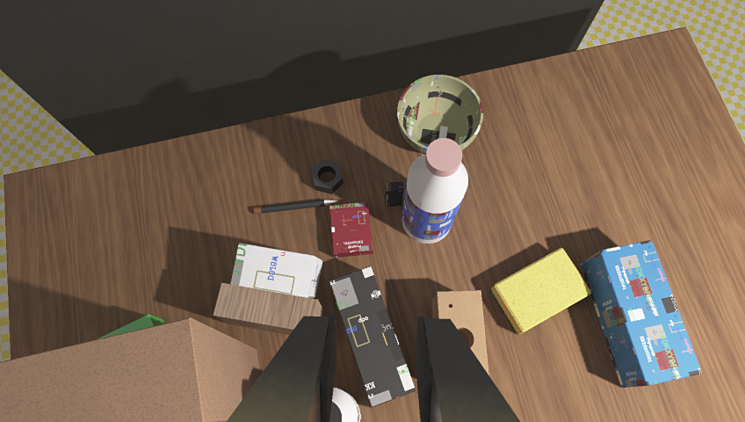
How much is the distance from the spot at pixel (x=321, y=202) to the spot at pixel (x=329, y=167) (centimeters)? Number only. 4
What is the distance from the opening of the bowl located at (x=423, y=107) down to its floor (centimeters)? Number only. 4
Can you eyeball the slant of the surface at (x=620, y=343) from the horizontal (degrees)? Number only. 90
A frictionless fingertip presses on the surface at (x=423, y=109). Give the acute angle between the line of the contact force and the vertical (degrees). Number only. 39
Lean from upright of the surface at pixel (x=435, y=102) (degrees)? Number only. 47
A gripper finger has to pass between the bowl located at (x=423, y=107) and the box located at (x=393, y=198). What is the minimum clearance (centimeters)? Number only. 5
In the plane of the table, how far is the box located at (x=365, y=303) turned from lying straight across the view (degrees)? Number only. 70
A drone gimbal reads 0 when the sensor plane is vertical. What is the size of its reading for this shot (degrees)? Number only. 71
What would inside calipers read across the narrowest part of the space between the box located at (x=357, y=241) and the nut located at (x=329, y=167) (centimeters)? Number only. 2
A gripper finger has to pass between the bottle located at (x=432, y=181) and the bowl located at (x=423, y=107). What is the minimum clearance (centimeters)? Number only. 4
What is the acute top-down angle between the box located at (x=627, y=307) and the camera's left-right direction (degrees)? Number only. 78
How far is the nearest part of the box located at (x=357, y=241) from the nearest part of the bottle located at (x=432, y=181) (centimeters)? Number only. 4
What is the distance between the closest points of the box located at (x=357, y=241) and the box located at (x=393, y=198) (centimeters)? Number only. 2
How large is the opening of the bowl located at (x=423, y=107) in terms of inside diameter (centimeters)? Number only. 9
